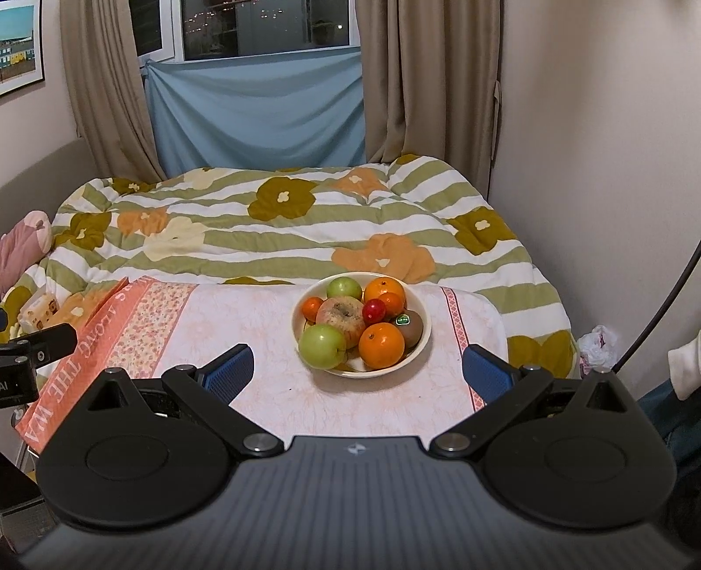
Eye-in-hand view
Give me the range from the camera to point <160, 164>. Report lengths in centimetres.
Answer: 154.6
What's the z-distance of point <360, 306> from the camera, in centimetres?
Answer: 43.9
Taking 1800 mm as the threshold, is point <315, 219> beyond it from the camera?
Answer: Nope
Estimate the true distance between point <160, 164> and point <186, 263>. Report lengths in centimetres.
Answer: 100.7
